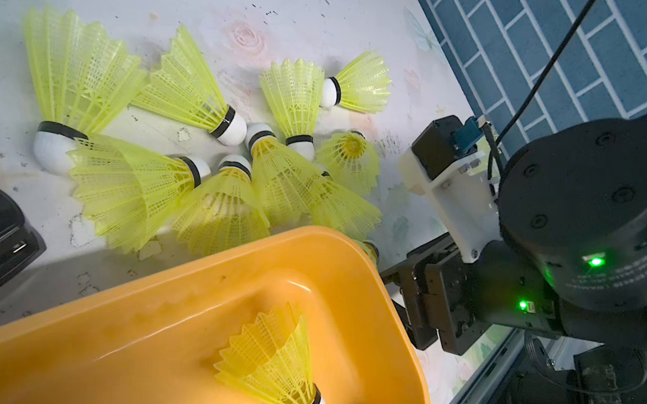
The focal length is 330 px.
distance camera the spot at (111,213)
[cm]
20.9 centimeters
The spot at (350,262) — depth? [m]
0.229 meters
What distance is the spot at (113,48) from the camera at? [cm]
21.6 centimeters
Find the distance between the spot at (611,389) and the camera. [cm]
28.6 centimeters
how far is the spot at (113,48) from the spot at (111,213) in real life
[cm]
9.2 centimeters
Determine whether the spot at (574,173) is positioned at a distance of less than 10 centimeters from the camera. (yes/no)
no
